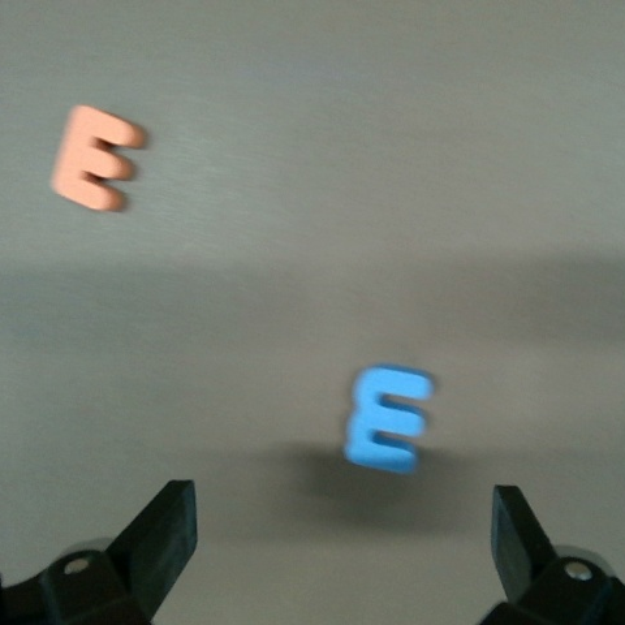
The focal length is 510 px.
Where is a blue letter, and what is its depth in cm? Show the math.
Pixel: (376, 416)
Edges: (375, 468), (398, 367)
Span in the image = sqrt((398 - 375)^2 + (468 - 367)^2) = 104 px
True span ≈ 3.7 cm
Distance = focal length * true span / span in the image = 510 * 3.7 / 104 = 18.1 cm
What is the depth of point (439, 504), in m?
0.186
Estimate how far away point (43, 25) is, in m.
0.170
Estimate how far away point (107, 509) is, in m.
0.199
